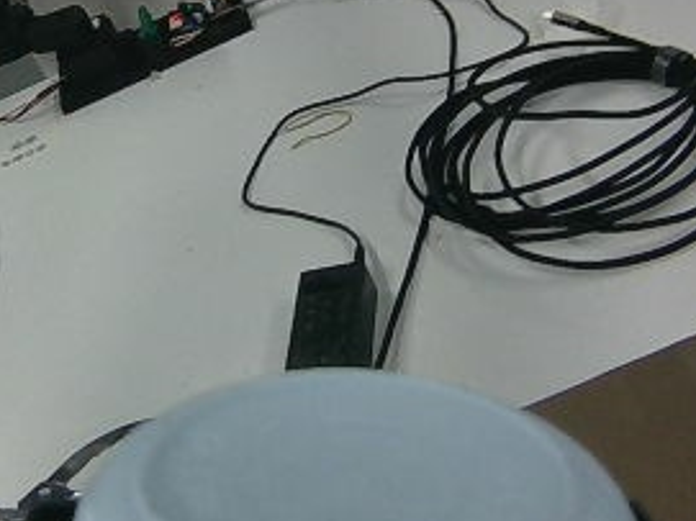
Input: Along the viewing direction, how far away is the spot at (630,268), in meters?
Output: 0.725 meters
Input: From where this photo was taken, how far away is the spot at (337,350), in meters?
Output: 0.716 meters
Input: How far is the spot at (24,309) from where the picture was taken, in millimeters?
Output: 901 millimeters
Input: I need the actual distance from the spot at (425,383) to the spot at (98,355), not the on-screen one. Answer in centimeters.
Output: 71.5 centimeters
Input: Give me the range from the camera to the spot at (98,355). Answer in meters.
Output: 0.833 meters
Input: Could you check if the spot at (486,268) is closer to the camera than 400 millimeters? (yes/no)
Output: no
